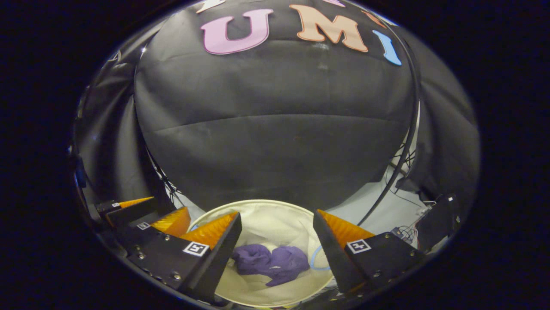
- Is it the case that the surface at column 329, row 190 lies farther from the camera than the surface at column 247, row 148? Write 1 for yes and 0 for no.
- 1
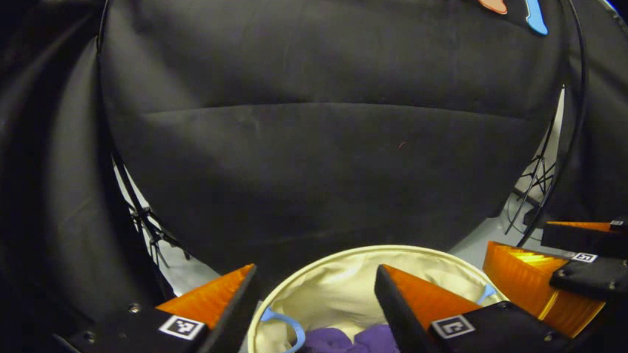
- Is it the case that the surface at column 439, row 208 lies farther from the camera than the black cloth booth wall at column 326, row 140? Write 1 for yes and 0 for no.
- 1
